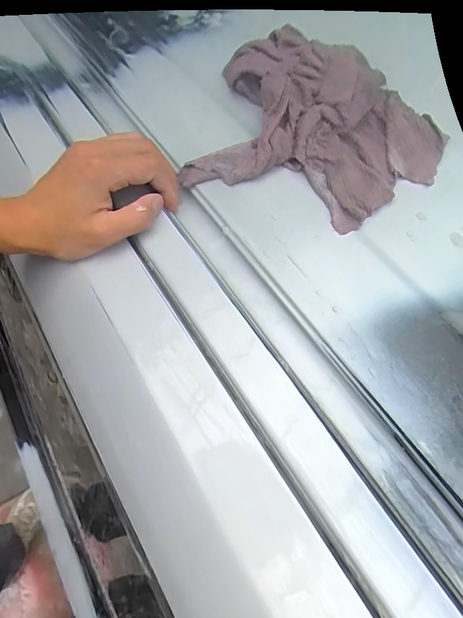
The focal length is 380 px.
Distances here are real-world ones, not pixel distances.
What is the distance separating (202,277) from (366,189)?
5.72 inches

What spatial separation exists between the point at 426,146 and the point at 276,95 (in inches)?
5.11

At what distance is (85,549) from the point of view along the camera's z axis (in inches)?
25.45

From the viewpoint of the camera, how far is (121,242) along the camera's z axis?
289 mm

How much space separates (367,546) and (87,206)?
0.274 meters

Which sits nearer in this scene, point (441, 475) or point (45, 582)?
point (441, 475)

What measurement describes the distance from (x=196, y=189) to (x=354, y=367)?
192 millimetres

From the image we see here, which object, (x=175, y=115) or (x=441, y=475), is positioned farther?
(x=175, y=115)

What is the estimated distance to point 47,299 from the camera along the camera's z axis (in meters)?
0.336

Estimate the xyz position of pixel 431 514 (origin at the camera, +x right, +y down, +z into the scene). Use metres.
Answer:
(0.115, 0.119, 0.219)

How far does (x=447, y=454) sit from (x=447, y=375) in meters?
0.045

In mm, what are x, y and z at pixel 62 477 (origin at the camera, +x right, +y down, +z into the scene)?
(-307, 306, 688)

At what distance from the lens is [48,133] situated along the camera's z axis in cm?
43.7

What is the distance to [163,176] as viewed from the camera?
0.301 m

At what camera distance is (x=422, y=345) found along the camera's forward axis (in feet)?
0.785

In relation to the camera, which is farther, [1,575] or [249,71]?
[1,575]

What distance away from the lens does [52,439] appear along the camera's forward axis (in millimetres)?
693

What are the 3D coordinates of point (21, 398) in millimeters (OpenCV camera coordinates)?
(-422, 179, 760)

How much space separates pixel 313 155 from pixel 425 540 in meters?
0.277

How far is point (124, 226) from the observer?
0.280 m

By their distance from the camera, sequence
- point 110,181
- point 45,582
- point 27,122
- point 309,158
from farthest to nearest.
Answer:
point 45,582 → point 27,122 → point 309,158 → point 110,181

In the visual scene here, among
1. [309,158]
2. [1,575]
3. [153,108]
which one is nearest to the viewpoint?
[309,158]

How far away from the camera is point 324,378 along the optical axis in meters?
0.257
